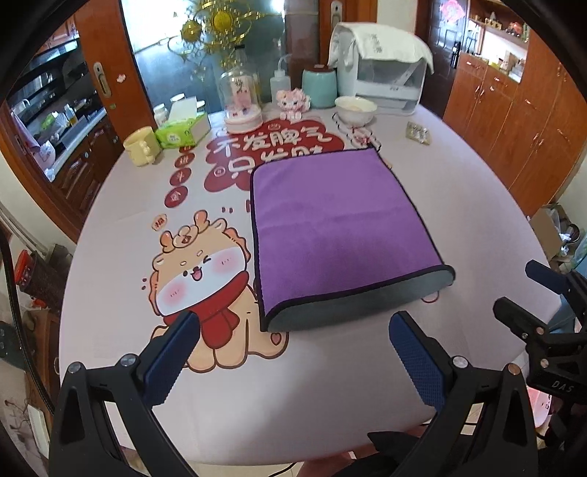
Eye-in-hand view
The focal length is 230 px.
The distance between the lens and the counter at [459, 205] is 38.0 cm.
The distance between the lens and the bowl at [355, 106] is 51.9 cm.
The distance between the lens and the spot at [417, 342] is 7.9 cm.
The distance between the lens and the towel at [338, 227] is 35.4 cm.
